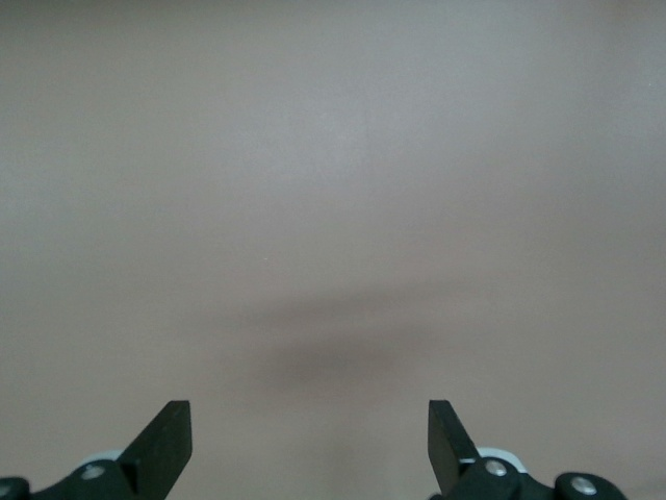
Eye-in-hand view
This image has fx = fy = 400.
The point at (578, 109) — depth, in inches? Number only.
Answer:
22.6
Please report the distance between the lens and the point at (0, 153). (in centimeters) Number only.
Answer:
58.5
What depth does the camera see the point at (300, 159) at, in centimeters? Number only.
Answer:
58.5
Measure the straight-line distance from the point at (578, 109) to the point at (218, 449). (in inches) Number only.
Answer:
29.6
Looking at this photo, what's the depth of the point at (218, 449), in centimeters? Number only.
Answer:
64.7
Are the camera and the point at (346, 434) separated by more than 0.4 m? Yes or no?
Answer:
Yes.
